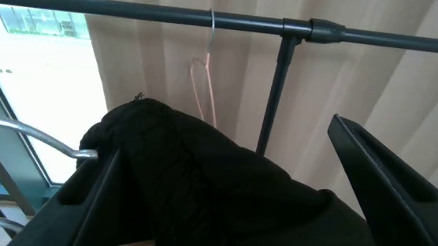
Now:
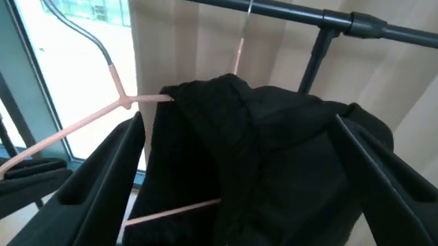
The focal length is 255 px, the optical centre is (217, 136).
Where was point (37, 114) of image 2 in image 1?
[4, 142]
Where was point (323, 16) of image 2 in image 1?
[283, 26]
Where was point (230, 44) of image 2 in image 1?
[198, 56]
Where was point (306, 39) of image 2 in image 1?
[271, 45]
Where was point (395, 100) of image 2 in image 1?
[362, 96]
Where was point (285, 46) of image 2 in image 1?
[252, 53]
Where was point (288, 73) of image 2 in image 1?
[258, 79]
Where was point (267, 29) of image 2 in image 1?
[233, 39]
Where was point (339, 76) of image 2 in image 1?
[307, 79]
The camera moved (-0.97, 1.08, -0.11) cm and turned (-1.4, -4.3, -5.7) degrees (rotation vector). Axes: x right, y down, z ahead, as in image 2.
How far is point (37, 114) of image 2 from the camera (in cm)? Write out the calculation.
Match in image 1: (4, 142)
Lens distortion: small
With the camera's turn undone = (4, 142) rotated by (1.4, 4.3, 5.7) degrees = (35, 117)
Shift in y = 117 - 114 = 3 px, too small to triangulate
Depth by eye ≈ 115.8 cm
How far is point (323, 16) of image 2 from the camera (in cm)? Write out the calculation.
Match in image 1: (283, 26)
Lens distortion: small
With the camera's turn undone = (283, 26) rotated by (1.4, 4.3, 5.7) degrees = (316, 24)
Shift in y = 24 - 16 = 8 px, too small to triangulate
Depth by eye ≈ 32.4 cm
